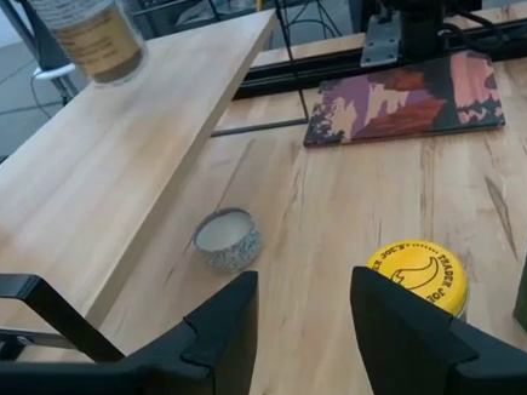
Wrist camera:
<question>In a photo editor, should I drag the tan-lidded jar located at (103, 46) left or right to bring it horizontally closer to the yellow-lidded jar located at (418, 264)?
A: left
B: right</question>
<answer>B</answer>
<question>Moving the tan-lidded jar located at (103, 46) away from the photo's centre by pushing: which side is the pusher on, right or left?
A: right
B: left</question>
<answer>A</answer>
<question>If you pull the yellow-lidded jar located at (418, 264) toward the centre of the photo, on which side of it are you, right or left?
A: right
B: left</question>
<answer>B</answer>
